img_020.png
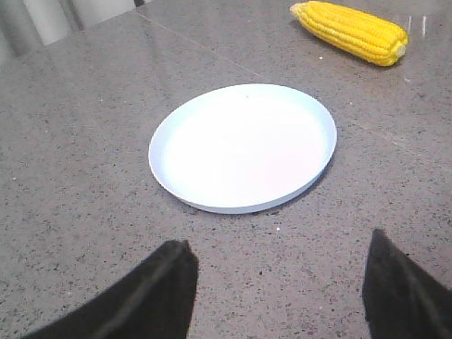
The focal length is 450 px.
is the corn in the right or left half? right
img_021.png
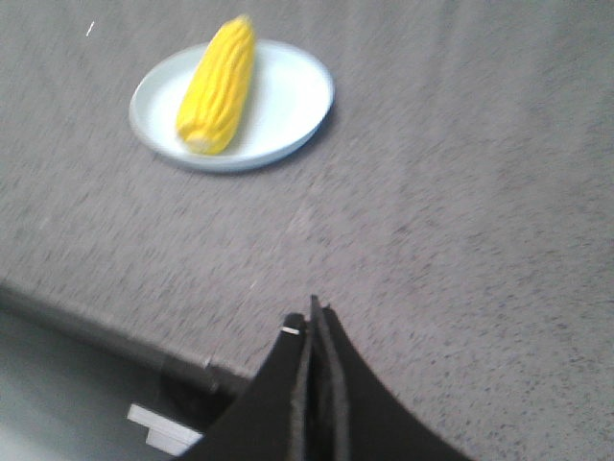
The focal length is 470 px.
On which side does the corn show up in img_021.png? left
